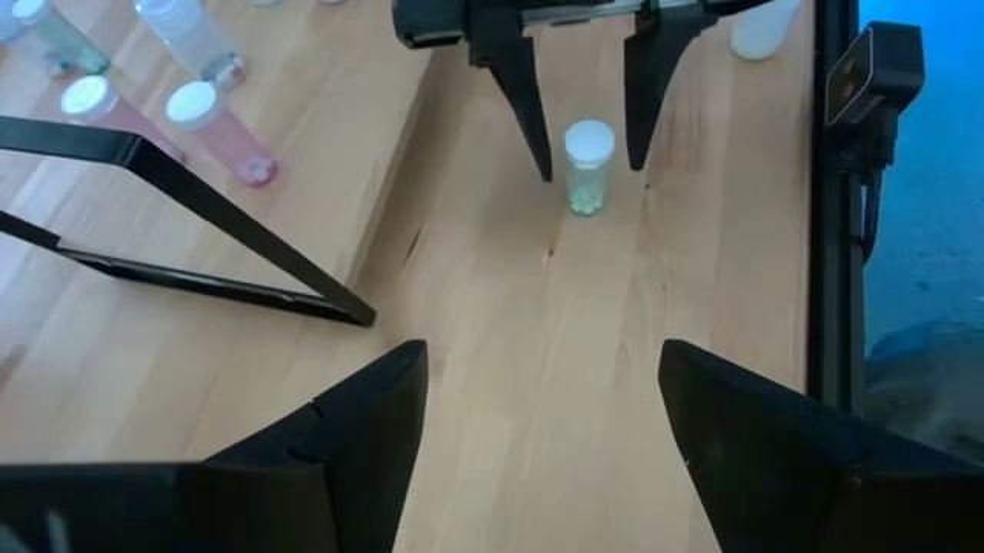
Operator: Shifting the gripper to the camera's right: is that moving closer to the white bottle at (200,36)?
Robot: no
Operator: After a vertical flip (top swapped with bottom), which half of the image would the white bottle at (200,36) be in, left or right?
Robot: left
Operator: Stitching this image onto the right end of a panorama, would the white-topped bottle at (200,114) sit nearer the stitch line than the far edge?
Robot: yes
